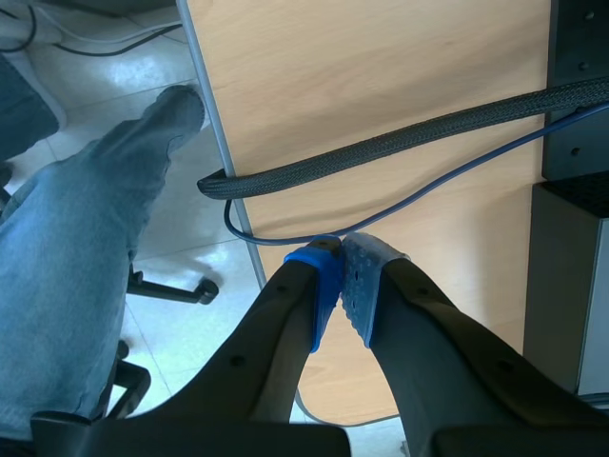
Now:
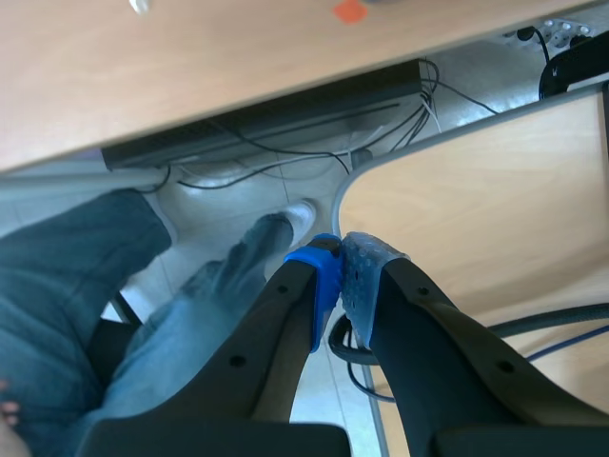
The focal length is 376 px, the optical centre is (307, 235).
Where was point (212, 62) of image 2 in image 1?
out of view
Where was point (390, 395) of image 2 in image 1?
[269, 237]
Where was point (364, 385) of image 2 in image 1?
[240, 229]
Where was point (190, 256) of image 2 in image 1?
[84, 140]
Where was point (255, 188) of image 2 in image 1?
[157, 56]
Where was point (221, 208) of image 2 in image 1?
[116, 81]
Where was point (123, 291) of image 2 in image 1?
[7, 186]
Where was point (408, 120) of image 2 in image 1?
out of view
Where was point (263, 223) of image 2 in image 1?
[165, 94]
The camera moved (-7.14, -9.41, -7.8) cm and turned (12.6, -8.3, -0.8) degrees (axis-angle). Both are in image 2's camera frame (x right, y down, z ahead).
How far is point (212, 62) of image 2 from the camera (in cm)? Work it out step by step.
In image 1: out of view, so can't triangulate
Depth: about 35.5 cm
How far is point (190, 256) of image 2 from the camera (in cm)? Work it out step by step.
In image 1: (84, 140)
Lens distortion: small
Corrected for the turn = (84, 140) rotated by (-12.6, 8.3, 0.8) degrees = (158, 226)
Disparity in x = 158 - 190 = -32 px
Pixels from centre = 158 - 307 = -149 px
Depth = (focal length * move right - pixels from centre * move ahead) / disparity = (376 * (-7.14) - (-149) * (-7.8)) / (-32) = (-2684.64 - 1162.2) / (-32) = -3846.84 / (-32) = 120.2 cm
